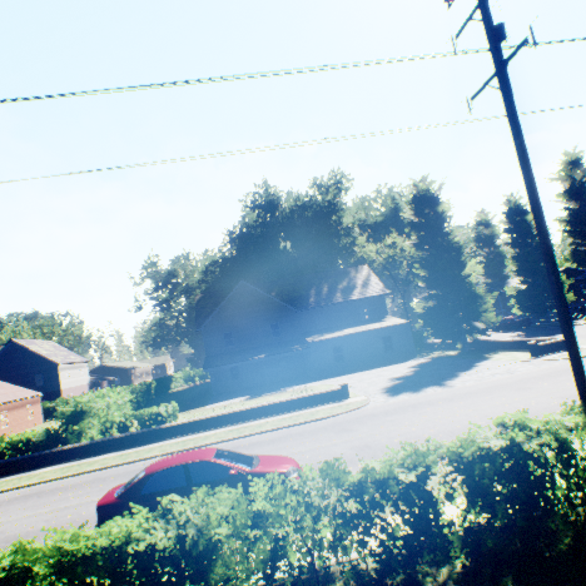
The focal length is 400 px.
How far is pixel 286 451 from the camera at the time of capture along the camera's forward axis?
14.5 m

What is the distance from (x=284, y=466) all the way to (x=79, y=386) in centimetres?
5905

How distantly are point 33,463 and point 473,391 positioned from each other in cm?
2214

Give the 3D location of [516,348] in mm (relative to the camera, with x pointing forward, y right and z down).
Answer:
(29510, 16404, 4161)

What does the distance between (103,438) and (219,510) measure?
1806 centimetres

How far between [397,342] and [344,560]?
33.4 m

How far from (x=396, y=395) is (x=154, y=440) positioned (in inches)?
513

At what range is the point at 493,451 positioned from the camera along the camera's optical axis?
623 cm

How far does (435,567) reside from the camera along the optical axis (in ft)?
20.5

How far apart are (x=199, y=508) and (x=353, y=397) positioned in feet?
57.6

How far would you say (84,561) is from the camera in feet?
17.6

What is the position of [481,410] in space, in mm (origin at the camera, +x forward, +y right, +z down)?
(14982, 7066, 4426)

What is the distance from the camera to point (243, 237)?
6430cm

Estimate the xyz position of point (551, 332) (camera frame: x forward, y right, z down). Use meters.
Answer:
(36.67, 23.52, 3.68)

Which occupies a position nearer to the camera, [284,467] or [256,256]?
[284,467]

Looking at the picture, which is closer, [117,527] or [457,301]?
[117,527]

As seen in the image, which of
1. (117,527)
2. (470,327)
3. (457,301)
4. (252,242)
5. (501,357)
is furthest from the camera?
(252,242)

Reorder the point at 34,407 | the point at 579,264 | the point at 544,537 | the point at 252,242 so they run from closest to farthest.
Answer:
the point at 544,537
the point at 34,407
the point at 252,242
the point at 579,264

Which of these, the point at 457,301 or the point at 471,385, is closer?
the point at 471,385

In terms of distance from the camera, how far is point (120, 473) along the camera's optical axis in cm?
1597

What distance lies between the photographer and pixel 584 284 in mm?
65619

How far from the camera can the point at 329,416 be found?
62.0 feet

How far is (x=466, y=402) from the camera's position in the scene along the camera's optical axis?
16542 millimetres
